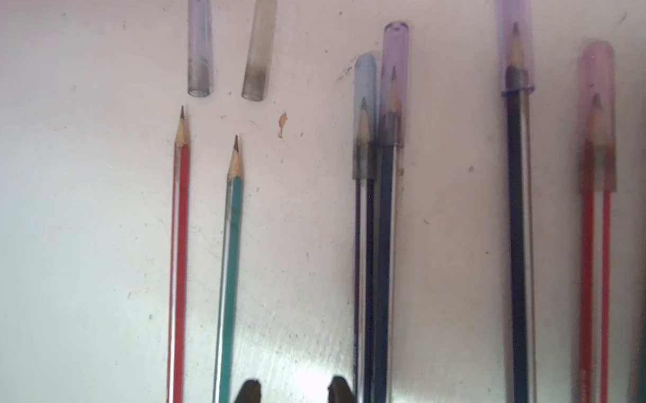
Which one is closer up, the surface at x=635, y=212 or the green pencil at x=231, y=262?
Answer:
The surface at x=635, y=212
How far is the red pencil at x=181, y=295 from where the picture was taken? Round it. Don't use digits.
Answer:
Seventeen centimetres
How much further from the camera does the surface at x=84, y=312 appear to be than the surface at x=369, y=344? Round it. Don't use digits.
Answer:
Four centimetres
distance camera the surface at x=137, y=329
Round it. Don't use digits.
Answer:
Eighteen centimetres
